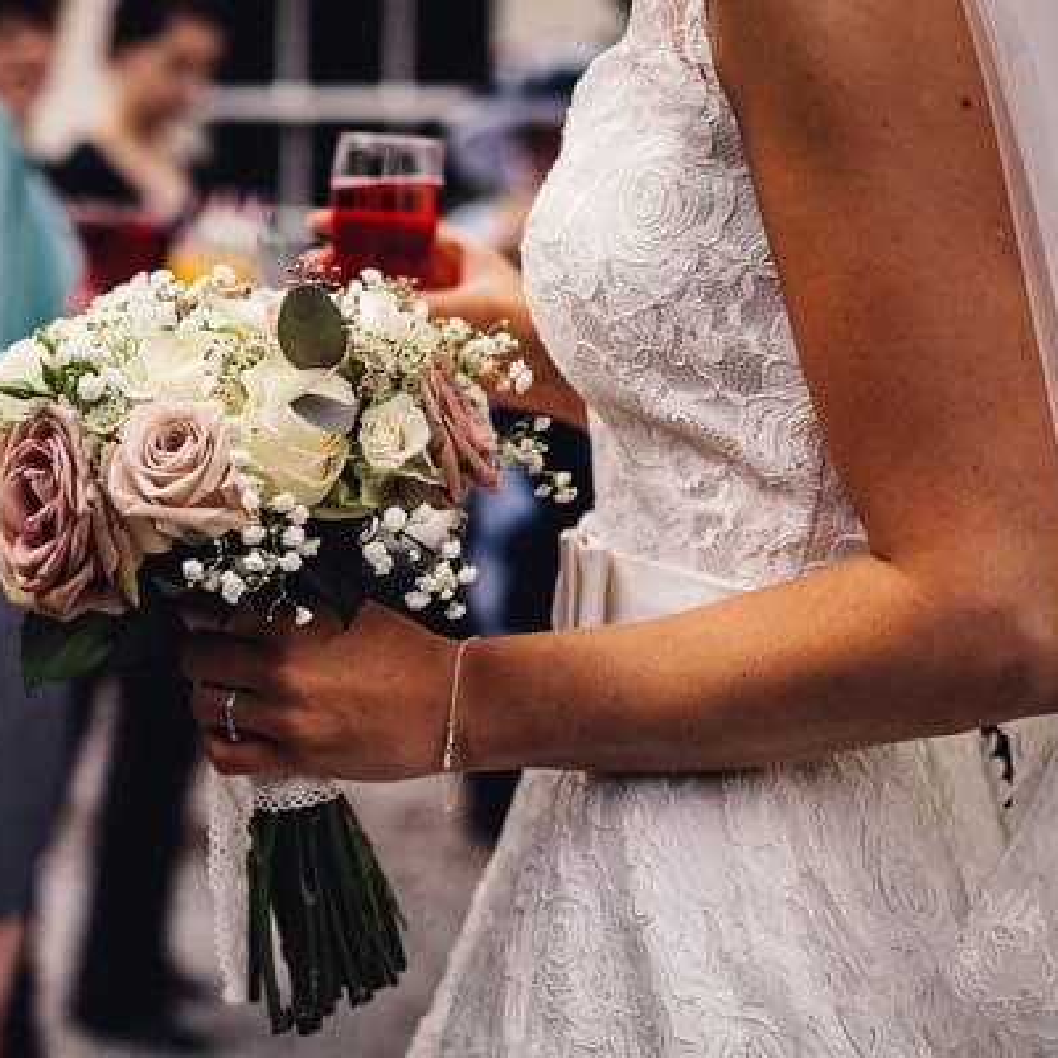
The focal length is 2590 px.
Comparing how far the glass of red wine seen at column 384, row 202 and the bridal bouquet are from the camera, the farther is the glass of red wine.
Comparing how far the white lace ribbon wrap and the point at column 1051, row 440 are from the camera, the farther is the white lace ribbon wrap.
The range from the camera to the thin silver bracelet is 1.195 m.
From where the picture was taken, the point at column 953, row 543 is about 1.084 m away.
